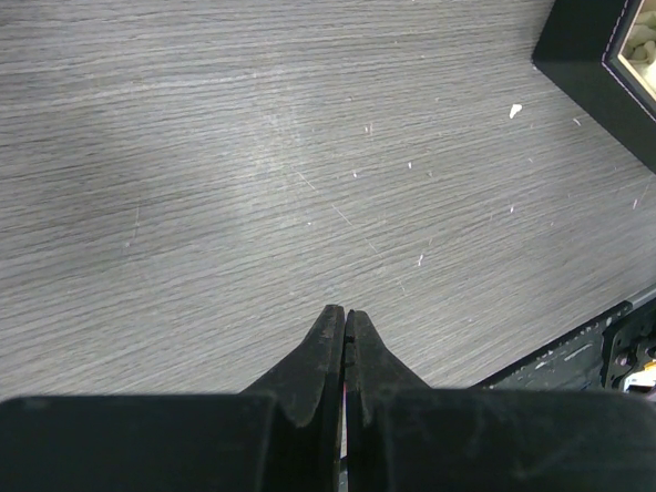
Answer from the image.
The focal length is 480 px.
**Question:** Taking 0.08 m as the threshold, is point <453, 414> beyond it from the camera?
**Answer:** No.

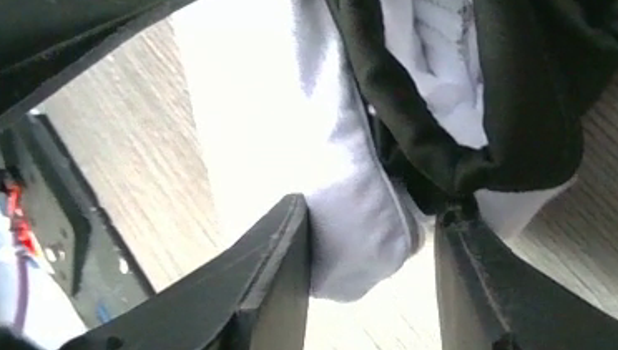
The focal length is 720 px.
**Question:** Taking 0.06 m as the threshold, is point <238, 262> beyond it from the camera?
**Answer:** Yes.

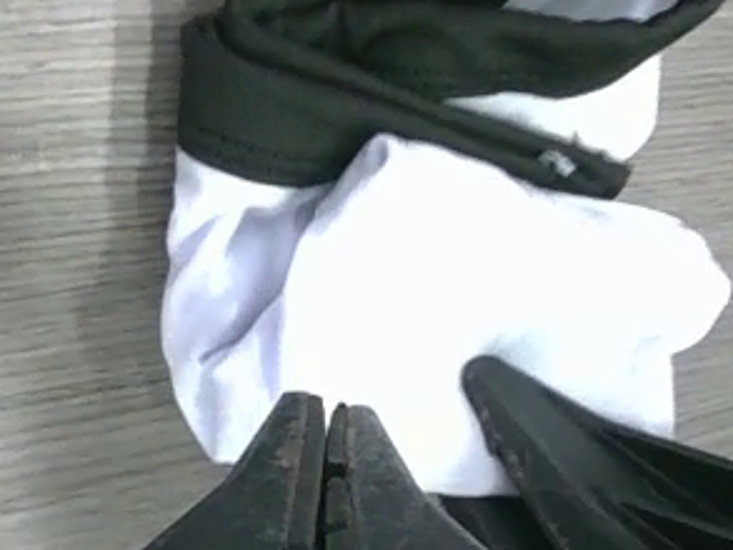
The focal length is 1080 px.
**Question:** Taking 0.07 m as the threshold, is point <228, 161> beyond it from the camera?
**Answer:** Yes.

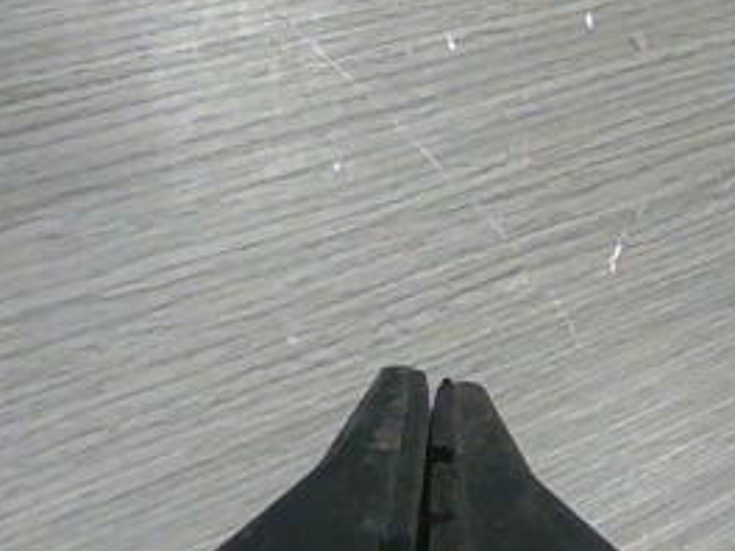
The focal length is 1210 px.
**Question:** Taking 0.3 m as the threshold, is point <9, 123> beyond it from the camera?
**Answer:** No.

